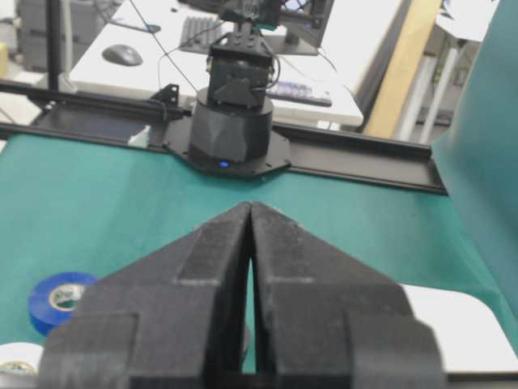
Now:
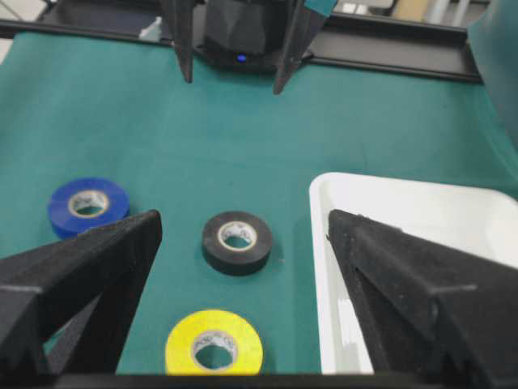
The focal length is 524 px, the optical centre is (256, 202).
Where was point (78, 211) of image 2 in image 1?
[58, 304]
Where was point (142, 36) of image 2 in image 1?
[130, 142]
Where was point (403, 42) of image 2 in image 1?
[373, 156]
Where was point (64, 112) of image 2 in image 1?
[51, 209]
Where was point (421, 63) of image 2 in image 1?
[390, 175]
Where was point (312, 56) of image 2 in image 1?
[290, 165]
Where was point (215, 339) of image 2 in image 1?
out of view
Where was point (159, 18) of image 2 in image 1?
[147, 126]
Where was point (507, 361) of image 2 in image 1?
on the gripper
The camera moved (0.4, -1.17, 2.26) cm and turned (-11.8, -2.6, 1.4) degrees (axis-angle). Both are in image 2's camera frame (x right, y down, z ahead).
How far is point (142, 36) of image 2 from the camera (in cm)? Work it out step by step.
In image 1: (130, 142)
Lens distortion: small
With the camera's turn undone = (130, 142) rotated by (11.8, 2.6, -1.4) degrees = (147, 33)
Shift in x = 147 - 142 = 5 px, too small to triangulate
Estimated depth ≈ 74.4 cm
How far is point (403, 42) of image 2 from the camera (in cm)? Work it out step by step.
In image 1: (373, 156)
Lens distortion: small
With the camera's turn undone = (373, 156) rotated by (11.8, 2.6, -1.4) degrees = (401, 39)
Shift in y = 39 - 42 = -3 px, too small to triangulate
Estimated depth ≈ 86.4 cm
